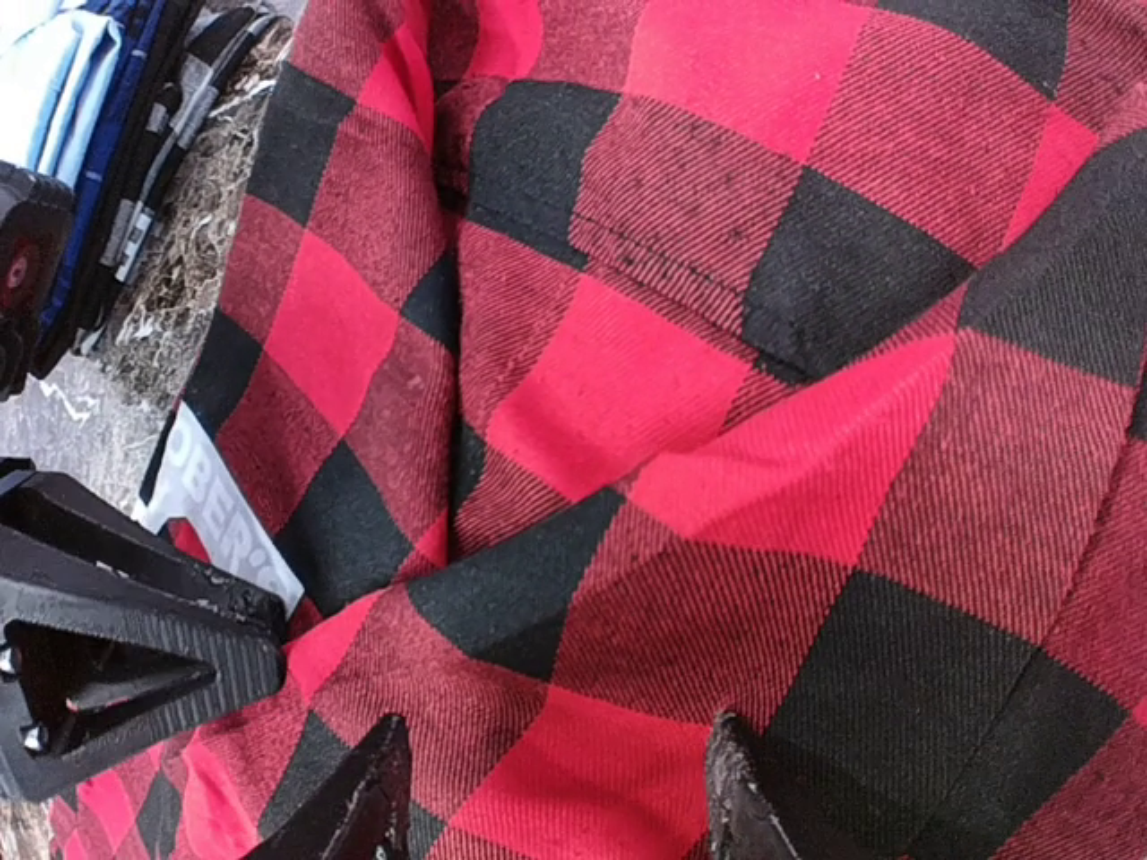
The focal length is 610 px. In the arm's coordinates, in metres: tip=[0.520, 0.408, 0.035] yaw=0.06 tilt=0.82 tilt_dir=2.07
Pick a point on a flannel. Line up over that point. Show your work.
Flannel: at (671, 368)
Going straight down, the gripper lands at: (564, 740)
Offset right in the image ≈ 0.020 m
Offset up in the image ≈ 0.064 m
Image right, in the arm's axes = (cos(yaw), sin(yaw)) = (cos(0.06), sin(0.06)) = (0.998, 0.060)
Image up, in the arm's axes = (-sin(yaw), cos(yaw)) = (-0.060, 0.998)
Move = offset right · image right + offset up · image up = 0.020 · (0.998, 0.060) + 0.064 · (-0.060, 0.998) = (0.016, 0.065) m
Goal = tip + move = (0.520, 0.408) + (0.016, 0.065) = (0.536, 0.473) m
Length of the move = √(0.016² + 0.065²) = 0.067 m
Lined up before moving (within 0.02 m)? 0.067 ≥ 0.02, so no
